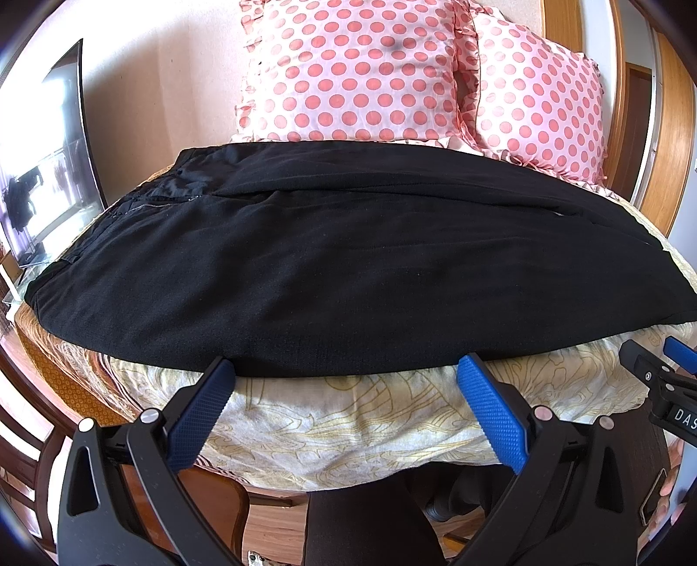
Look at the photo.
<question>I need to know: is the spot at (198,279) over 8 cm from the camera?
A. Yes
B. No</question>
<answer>A.</answer>
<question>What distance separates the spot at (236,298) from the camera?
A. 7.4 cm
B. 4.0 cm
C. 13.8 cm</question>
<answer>C.</answer>
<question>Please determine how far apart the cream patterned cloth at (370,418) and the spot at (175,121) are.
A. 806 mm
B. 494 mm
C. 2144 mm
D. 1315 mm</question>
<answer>A.</answer>
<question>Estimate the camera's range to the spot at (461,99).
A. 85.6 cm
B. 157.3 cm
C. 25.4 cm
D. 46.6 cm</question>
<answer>D.</answer>
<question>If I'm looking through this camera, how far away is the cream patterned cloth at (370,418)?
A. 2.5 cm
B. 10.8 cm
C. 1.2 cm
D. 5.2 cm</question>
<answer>B.</answer>
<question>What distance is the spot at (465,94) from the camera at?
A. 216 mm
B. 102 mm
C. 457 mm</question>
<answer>C.</answer>
